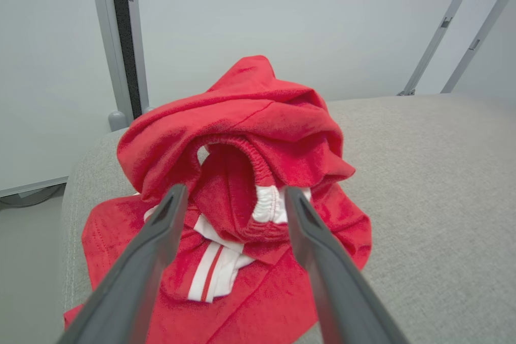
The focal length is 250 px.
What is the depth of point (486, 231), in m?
0.24
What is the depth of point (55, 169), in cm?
60.2
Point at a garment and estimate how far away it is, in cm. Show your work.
Location: (234, 312)
Endpoints: (159, 108), (292, 341)
Apparent size = √((292 − 159)² + (341 − 108)²) = 268 px
Real size ≈ 17.2 cm
Distance from the camera = focal length × real size ÷ apparent size = 250 × 17.2 ÷ 268 = 16.0 cm
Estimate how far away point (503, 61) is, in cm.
69.9
